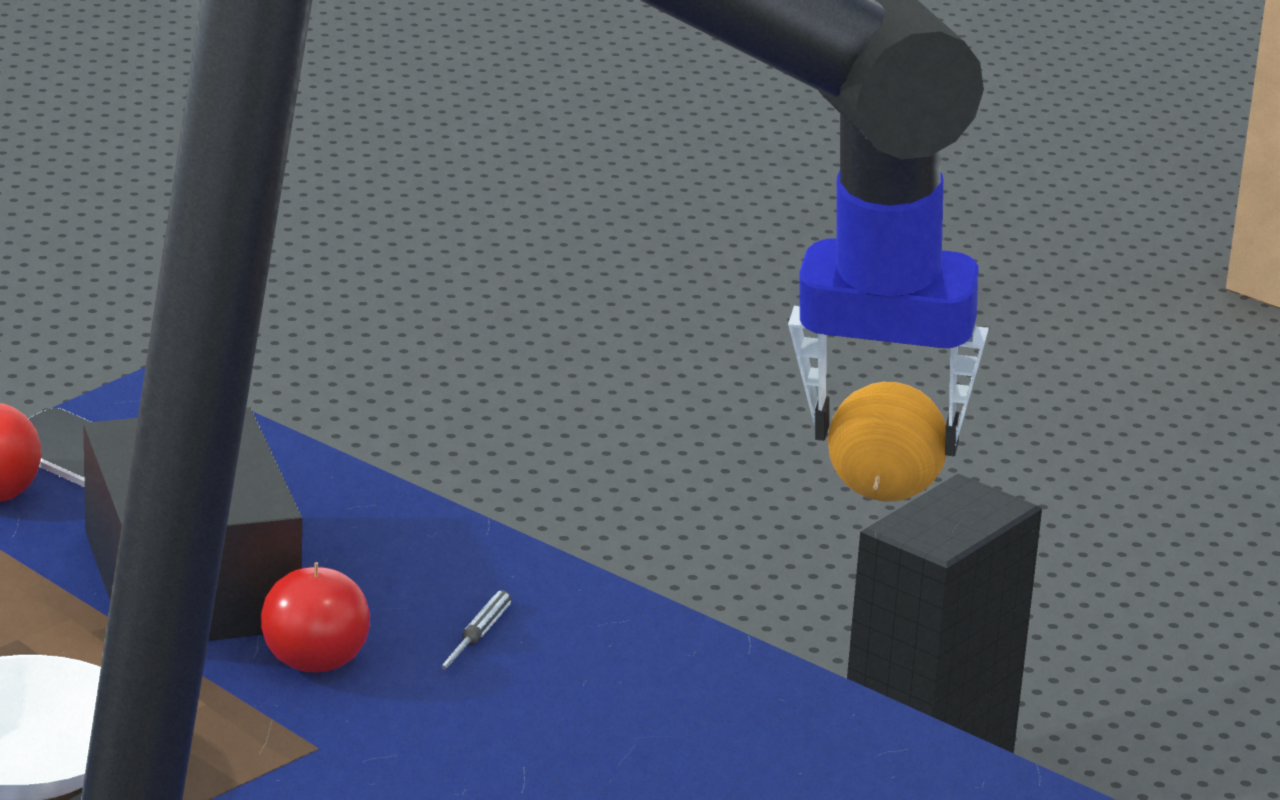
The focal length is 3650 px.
Estimate the true distance between the screwdriver @ [481, 623] and the spot at pixel [491, 331]. Give it in m. 2.19m
Estimate the true distance between the spot at pixel [4, 714] and the spot at pixel [536, 561]. Give it in m. 0.43m
Estimate the true distance between the spot at pixel [847, 198] and the spot at pixel [1062, 490]. Give it in m. 2.47m
Estimate the true distance between the spot at pixel [850, 133] and the spot at pixel [268, 157]. Give it in m. 0.32m
Of the screwdriver @ [481, 623] and the spot at pixel [1062, 490], which lies nearer to the camera? the screwdriver @ [481, 623]
is the spot at pixel [4, 714] further away than 4m from cam
(Y/N) N
Which is further into the scene, the spot at pixel [491, 331] or the spot at pixel [850, 133]? the spot at pixel [491, 331]
Quick one: depth of the spot at pixel [536, 561], in m? 2.65m
